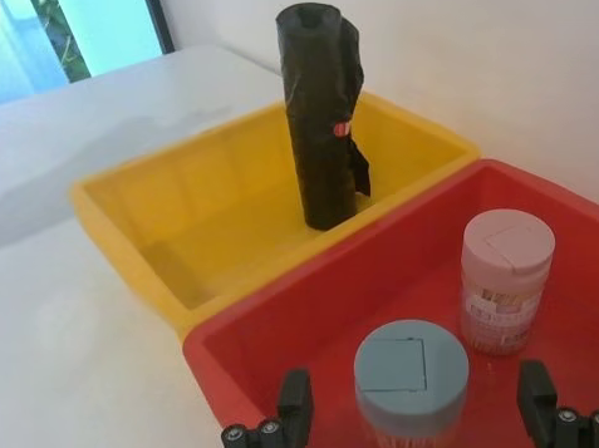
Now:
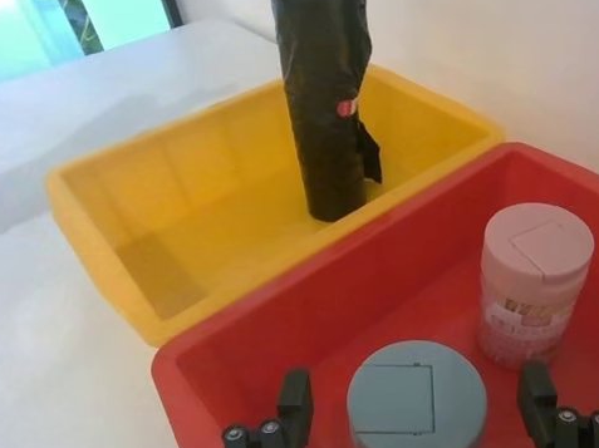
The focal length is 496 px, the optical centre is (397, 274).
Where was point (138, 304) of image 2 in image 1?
[165, 297]
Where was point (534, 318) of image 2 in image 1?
[507, 305]
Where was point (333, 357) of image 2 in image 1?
[332, 346]
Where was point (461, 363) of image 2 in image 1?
[446, 336]
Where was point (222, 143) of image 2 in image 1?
[226, 160]
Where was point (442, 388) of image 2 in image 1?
[432, 355]
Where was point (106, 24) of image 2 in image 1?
[94, 48]
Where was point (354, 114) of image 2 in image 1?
[348, 135]
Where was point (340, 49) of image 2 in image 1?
[337, 79]
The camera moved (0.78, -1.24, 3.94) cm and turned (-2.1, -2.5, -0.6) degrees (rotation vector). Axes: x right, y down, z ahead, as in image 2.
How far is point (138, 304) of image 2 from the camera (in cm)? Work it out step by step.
Match in image 1: (165, 297)
Lens distortion: small
Without the rotation = (165, 297) rotated by (2.1, 2.5, 0.6) degrees = (191, 276)
Disparity in x = 191 - 138 = 53 px
Pixels from centre = 191 - 397 = -206 px
Depth = (focal length * move right - pixels from centre * move ahead) / disparity = (496 * 0.78 - (-206) * 3.94) / 53 = (386.88 - (-811.64)) / 53 = 1198.52 / 53 = 22.6 cm
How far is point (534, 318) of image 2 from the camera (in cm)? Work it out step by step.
Match in image 1: (507, 305)
Lens distortion: small
Without the rotation = (507, 305) rotated by (2.1, 2.5, 0.6) degrees = (530, 288)
Disparity in y = 288 - 318 = -30 px
Pixels from centre = 288 - 274 = 14 px
Depth = (focal length * move down - pixels from centre * move ahead) / disparity = (496 * (-1.24) - 14 * 3.94) / (-30) = (-615.04 - 55.16) / (-30) = -670.2 / (-30) = 22.3 cm
